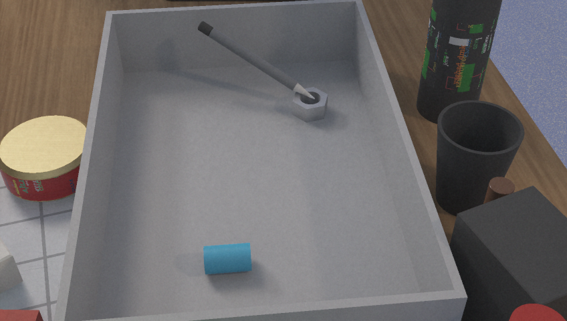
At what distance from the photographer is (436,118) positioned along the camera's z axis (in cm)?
68.6

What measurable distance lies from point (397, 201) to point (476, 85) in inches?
6.01

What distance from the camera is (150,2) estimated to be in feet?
2.84

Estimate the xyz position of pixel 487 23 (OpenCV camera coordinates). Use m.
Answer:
(0.179, -0.120, 0.613)

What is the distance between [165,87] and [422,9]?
334 millimetres

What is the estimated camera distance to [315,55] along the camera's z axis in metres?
0.76

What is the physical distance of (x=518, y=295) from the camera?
437 mm

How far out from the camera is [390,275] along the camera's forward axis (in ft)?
1.80

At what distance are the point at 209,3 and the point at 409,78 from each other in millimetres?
275

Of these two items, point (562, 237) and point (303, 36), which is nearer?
point (562, 237)

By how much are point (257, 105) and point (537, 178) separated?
10.88 inches

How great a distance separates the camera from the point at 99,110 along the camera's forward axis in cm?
59.8

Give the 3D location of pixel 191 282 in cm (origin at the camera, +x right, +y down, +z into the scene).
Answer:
(-7.2, 9.5, 54.4)

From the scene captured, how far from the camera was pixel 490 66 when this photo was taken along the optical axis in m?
0.76

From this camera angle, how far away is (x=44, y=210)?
23.80 inches

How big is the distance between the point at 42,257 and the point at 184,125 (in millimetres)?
191

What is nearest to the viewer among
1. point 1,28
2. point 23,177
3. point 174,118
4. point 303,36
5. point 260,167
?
point 23,177

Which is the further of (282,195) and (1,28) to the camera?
(1,28)

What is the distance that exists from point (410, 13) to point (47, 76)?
0.43 meters

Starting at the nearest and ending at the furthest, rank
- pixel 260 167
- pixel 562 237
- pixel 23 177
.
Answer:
pixel 562 237
pixel 23 177
pixel 260 167

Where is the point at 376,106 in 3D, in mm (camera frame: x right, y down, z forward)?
(87, -50, 650)

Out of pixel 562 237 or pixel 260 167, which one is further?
pixel 260 167

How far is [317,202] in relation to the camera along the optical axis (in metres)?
0.61
